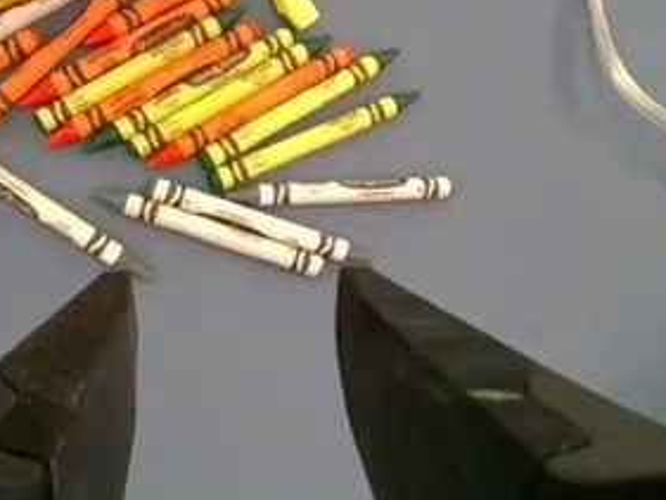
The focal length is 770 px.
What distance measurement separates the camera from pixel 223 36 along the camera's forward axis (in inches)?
11.32

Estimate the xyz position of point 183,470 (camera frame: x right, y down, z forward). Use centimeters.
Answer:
(-5.4, 7.9, 28.1)

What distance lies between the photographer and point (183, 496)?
0.922 ft

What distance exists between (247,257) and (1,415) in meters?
0.230

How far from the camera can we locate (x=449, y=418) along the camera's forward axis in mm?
77

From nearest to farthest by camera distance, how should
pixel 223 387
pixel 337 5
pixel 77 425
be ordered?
pixel 77 425, pixel 223 387, pixel 337 5

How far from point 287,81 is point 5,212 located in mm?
117

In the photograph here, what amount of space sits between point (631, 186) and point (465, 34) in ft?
0.310

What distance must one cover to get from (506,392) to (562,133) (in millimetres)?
286

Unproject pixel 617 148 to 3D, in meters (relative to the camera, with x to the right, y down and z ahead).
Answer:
(0.116, -0.044, 0.352)

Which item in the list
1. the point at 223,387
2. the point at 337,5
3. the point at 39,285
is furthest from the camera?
the point at 337,5

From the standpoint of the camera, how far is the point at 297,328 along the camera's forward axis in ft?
0.981

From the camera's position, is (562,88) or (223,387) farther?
(562,88)

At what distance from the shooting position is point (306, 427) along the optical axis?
299mm

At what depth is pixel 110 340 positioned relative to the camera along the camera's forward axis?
3.21 inches

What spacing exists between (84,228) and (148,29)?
78 mm

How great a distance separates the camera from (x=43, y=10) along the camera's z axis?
263 millimetres

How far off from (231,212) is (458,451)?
0.713 feet

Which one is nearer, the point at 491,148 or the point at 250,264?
the point at 250,264

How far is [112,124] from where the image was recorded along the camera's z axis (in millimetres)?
272

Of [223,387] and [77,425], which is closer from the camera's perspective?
[77,425]

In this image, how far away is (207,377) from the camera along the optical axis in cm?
28.6

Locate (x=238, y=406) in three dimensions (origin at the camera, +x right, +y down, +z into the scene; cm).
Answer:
(-3.6, 5.7, 29.0)
